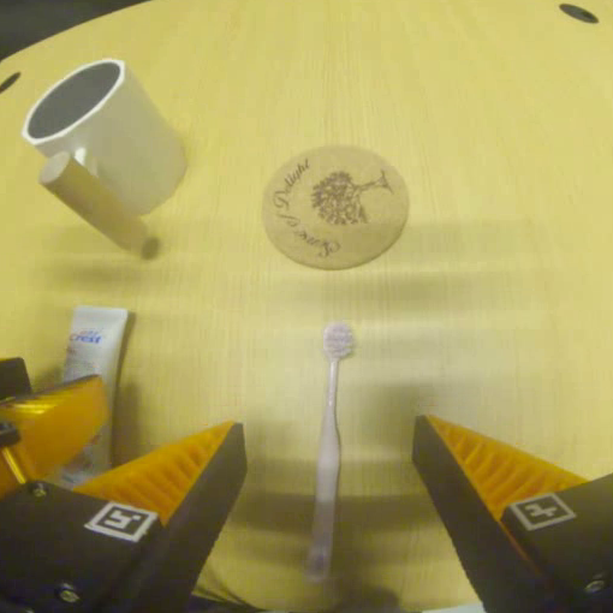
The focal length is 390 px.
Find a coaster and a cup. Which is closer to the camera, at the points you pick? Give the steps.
Coaster: pixel (337, 192), depth ≈ 23.8 cm
Cup: pixel (96, 120), depth ≈ 17.0 cm
Depths: 17.0 < 23.8
Closer: cup
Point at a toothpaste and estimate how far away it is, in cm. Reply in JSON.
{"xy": [96, 337], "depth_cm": 20.3}
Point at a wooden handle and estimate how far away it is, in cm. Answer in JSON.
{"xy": [69, 180], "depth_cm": 14.9}
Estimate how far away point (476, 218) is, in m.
0.223
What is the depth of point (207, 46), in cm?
35.1
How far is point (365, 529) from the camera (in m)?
0.155
